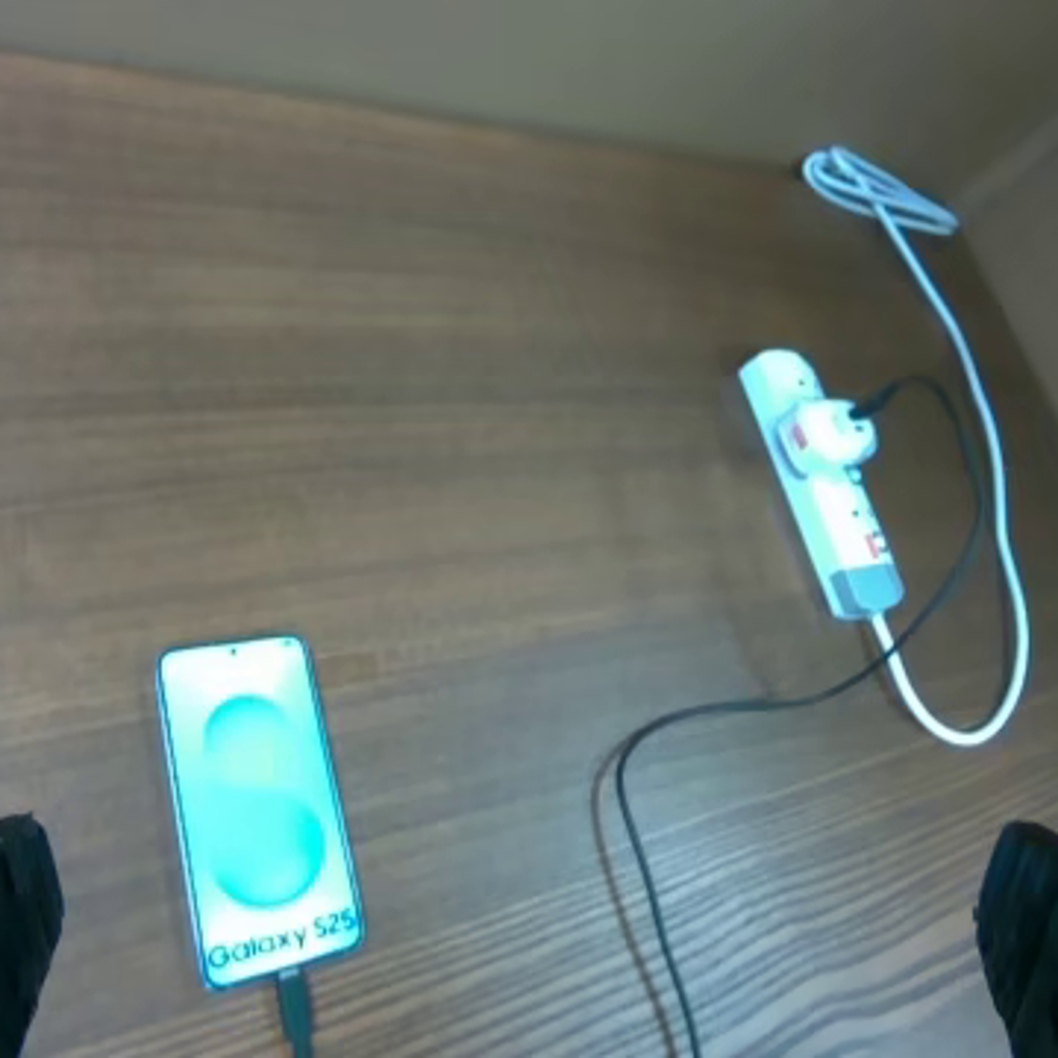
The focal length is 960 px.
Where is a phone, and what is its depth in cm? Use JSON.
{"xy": [274, 897], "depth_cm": 41.0}
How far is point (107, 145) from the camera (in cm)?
53.0
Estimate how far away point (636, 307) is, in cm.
69.0
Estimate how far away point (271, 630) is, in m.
0.46
